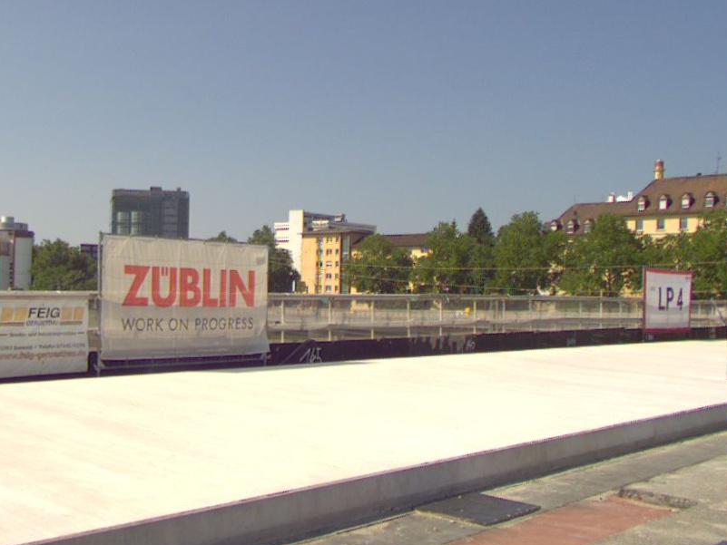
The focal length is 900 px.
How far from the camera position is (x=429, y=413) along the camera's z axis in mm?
9638

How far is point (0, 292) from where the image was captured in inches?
426

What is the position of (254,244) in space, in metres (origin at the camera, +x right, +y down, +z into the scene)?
(-1.74, -0.44, 14.39)

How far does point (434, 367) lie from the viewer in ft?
47.5

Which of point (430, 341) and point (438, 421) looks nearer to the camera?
point (438, 421)

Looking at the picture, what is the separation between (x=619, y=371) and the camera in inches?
619

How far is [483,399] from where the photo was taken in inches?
436

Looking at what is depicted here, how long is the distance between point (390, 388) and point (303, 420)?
9.74 feet

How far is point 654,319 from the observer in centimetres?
2709

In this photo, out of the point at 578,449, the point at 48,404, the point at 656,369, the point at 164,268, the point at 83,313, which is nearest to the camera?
the point at 48,404

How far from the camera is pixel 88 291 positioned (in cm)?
1186

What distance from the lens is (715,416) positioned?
39.2 feet

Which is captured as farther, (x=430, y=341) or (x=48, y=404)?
(x=430, y=341)

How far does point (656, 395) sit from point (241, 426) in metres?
6.32

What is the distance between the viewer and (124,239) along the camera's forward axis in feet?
40.3

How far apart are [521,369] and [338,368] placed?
317cm

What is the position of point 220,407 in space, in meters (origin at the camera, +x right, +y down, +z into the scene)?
(-1.46, 1.34, 9.17)

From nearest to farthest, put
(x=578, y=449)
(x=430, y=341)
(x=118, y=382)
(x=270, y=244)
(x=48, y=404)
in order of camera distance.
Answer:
(x=48, y=404)
(x=578, y=449)
(x=118, y=382)
(x=270, y=244)
(x=430, y=341)

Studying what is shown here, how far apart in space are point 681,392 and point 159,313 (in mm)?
7031

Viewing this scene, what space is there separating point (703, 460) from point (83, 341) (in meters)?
7.31

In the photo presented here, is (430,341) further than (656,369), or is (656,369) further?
(430,341)

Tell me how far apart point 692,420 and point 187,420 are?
6.13m

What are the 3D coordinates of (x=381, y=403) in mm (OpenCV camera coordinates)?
(173, 1403, 10264)
